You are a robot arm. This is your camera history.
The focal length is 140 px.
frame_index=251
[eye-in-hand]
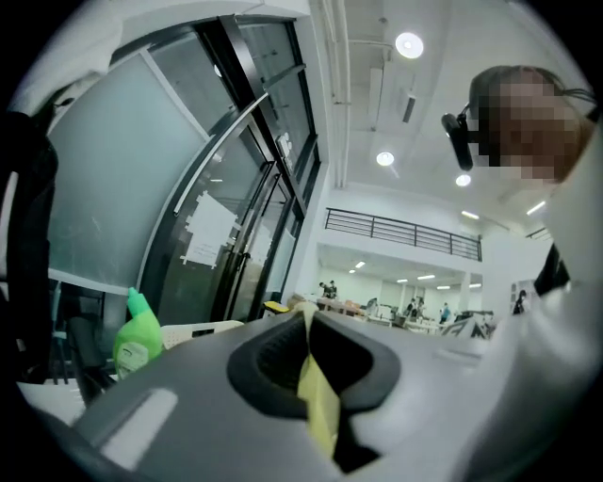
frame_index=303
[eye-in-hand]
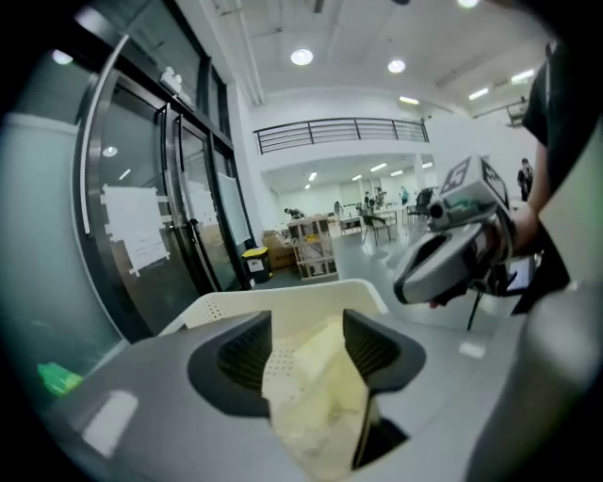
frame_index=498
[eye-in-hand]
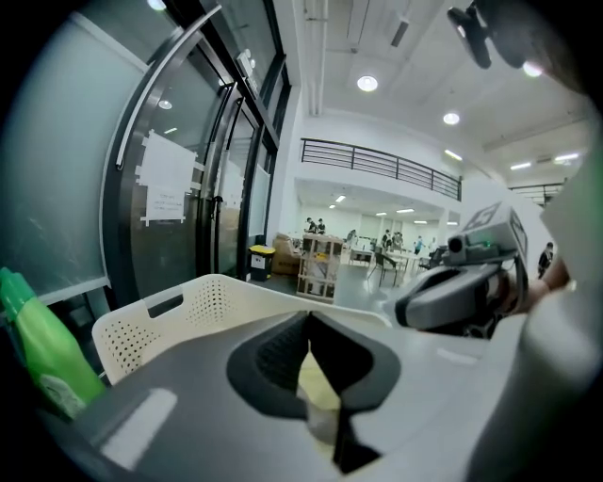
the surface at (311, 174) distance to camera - 13 ft.
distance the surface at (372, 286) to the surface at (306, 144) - 14 ft.
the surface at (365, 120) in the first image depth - 10 ft.
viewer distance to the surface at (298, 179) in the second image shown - 16 ft.
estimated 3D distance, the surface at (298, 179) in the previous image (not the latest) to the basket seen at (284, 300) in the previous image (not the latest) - 17 ft.
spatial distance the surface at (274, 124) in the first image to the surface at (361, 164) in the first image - 13 ft.
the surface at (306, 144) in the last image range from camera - 13 ft.
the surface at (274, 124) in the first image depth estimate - 5 ft.
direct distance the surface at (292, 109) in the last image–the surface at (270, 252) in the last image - 11 ft.
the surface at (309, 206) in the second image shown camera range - 17 ft.
